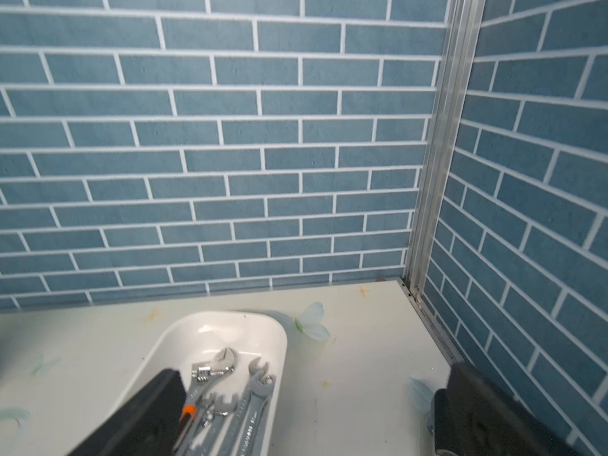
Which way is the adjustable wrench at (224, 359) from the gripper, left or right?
Left.
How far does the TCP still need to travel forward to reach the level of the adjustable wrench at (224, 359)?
20.9 cm.
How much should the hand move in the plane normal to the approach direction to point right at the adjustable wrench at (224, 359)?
12.1 cm to the left, 26.9 cm down.
